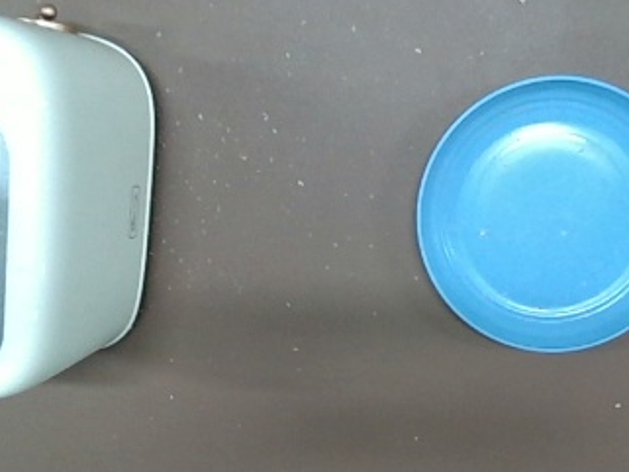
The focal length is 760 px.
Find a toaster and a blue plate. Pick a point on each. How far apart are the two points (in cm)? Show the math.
Toaster: at (26, 114), depth: about 40.7 cm
Blue plate: at (557, 190), depth: about 55.5 cm
Gap in the image plane: about 31.6 cm
Depth gap = 55.5 - 40.7 = 14.8 cm
Distance = sqrt(gap in the image plane^2 + depth gap^2) = sqrt(31.6^2 + 14.8^2) = 34.9 cm
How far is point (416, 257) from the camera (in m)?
0.578
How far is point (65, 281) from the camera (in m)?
0.447
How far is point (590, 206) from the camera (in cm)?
55.6
